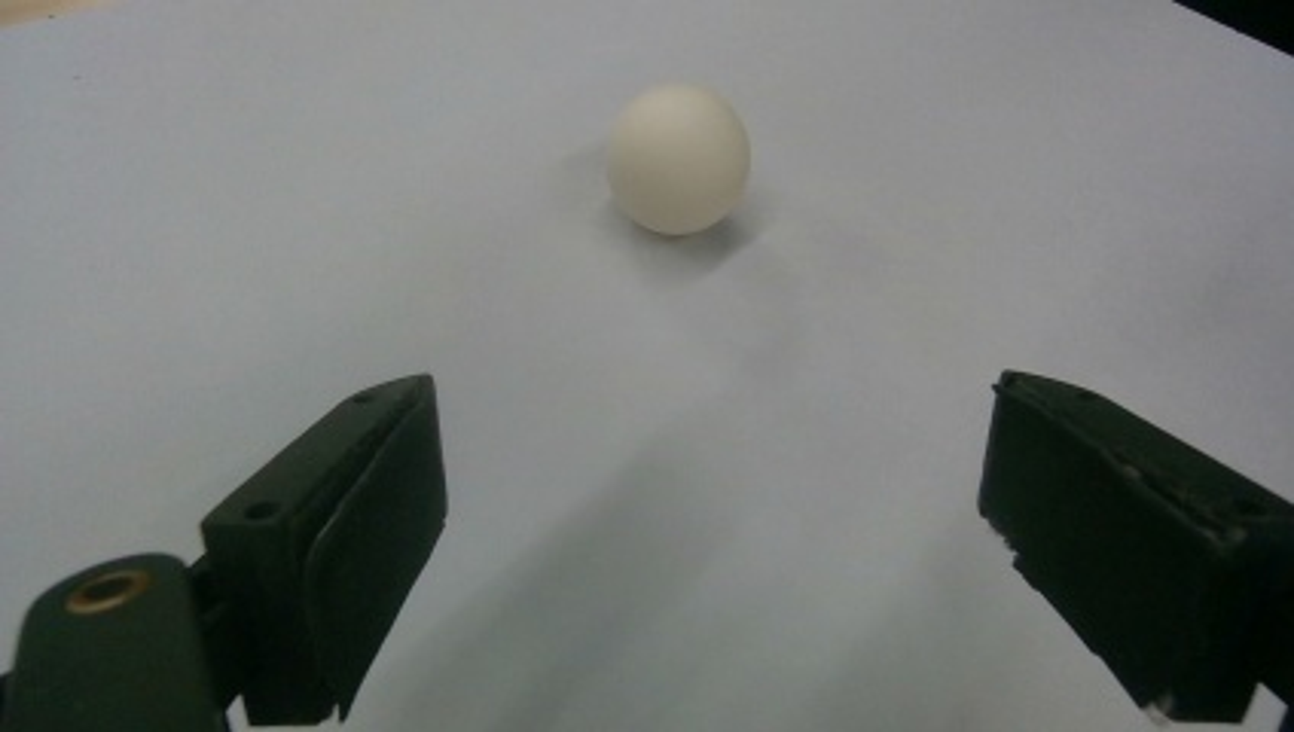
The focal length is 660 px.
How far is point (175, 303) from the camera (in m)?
0.164
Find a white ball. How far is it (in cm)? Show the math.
Position in the image: (682, 144)
Edges: (679, 86), (679, 233)
Size in pixels = 233 − 86 = 147 px
Actual size ≈ 3.7 cm
Distance from the camera = focal length × actual size / size in pixels = 660 × 3.7 / 147 = 16.6 cm
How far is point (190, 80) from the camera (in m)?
0.208
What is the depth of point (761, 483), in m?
0.154
